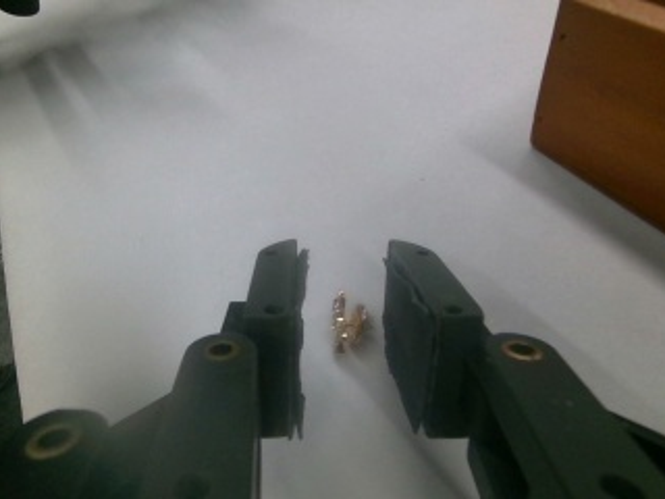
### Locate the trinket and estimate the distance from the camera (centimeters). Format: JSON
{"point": [346, 319], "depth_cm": 13.1}

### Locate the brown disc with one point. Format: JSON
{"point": null}

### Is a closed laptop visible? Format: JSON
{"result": false}

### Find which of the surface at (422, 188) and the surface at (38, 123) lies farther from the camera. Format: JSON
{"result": "surface at (38, 123)"}

